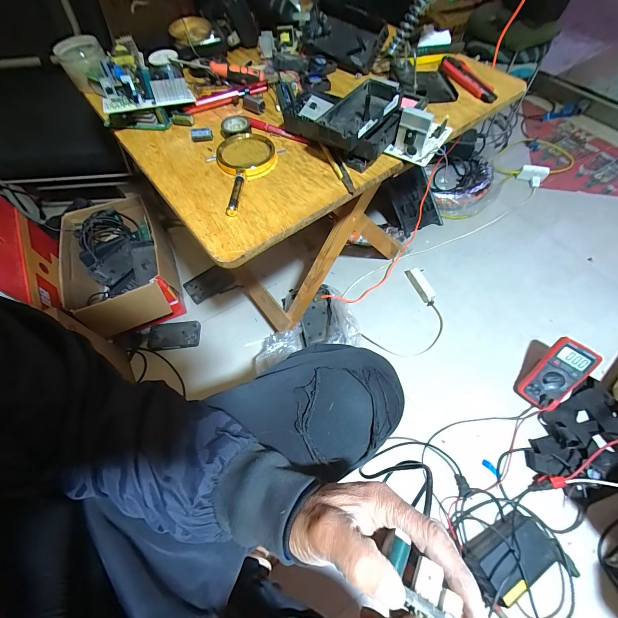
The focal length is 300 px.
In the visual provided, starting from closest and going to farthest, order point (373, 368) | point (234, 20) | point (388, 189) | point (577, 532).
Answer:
1. point (373, 368)
2. point (234, 20)
3. point (577, 532)
4. point (388, 189)

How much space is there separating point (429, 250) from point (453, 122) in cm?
59.3

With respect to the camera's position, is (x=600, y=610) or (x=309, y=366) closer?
(x=309, y=366)

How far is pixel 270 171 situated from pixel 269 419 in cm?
36.0

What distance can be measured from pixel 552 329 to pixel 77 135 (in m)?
1.48

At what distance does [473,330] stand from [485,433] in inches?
11.55

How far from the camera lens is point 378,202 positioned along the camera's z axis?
1.19 meters

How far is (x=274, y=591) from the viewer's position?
473 millimetres

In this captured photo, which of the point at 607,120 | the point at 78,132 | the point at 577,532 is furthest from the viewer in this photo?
the point at 607,120

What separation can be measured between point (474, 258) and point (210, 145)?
2.957 ft

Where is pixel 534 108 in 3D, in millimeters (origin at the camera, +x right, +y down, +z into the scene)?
(1049, -935, 1399)

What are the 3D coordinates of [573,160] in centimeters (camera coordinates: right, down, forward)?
(107.2, -60.3, 121.8)

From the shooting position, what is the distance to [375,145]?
42.0 cm

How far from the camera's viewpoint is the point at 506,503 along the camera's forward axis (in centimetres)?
69.0

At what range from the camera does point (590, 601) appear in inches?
23.87

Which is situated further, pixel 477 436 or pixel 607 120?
pixel 607 120

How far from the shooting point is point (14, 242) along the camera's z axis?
74.2 centimetres

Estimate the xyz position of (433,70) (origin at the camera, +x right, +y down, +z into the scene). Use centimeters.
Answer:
(24.4, -46.8, 58.8)

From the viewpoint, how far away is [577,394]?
78.9cm

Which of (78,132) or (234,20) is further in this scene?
(78,132)

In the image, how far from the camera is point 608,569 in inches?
24.25

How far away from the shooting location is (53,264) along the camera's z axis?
86.1 centimetres

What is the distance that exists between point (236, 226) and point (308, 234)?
27.76 inches
